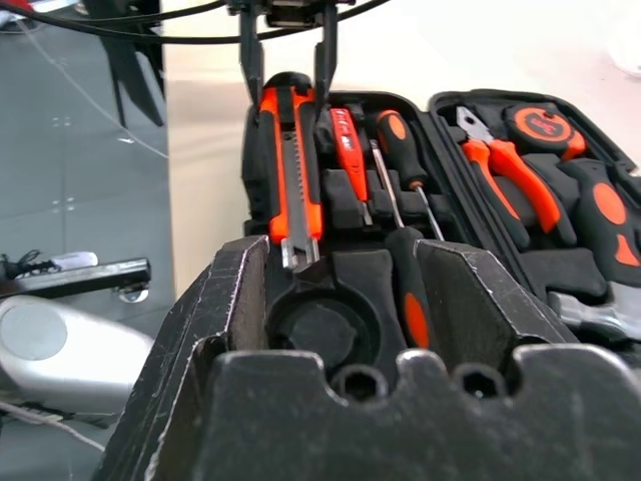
### What depth would a depth sensor at the camera report for the point at (353, 116) in inches? A rough figure will do.
13

### From the camera, how far is the point at (257, 164) in inches? A rough figure will do.
10

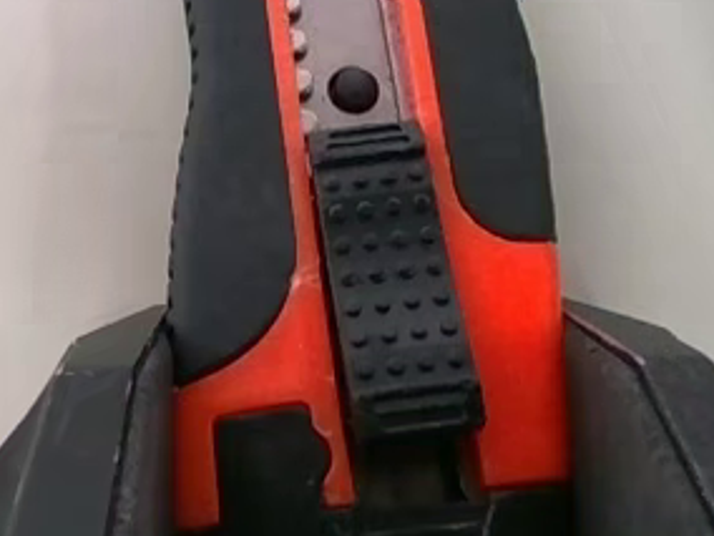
### What depth would a depth sensor at the camera report for the point at (26, 333) in inches? A rough figure will do.
4

### From the camera, how far is the point at (468, 84) in inches? A rough figure will do.
4

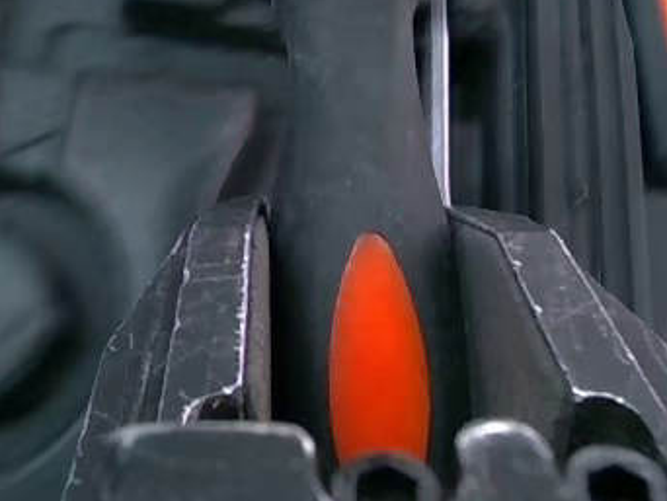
### What depth would a depth sensor at the camera report for the point at (28, 301) in inches? A rough figure will do.
5

### From the camera, how far is the point at (336, 375) in inches? A rough figure will do.
3

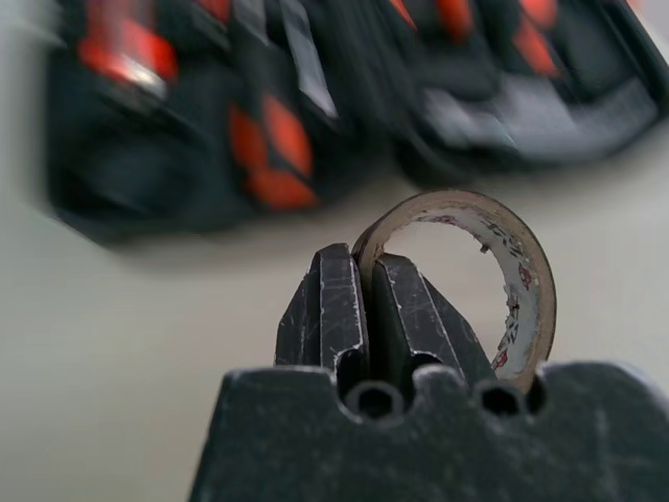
### What depth would a depth sensor at the camera report for the point at (163, 152) in inches? A rough figure will do.
7

### From the camera, how far is the point at (513, 335) in inches? A rough figure will do.
4

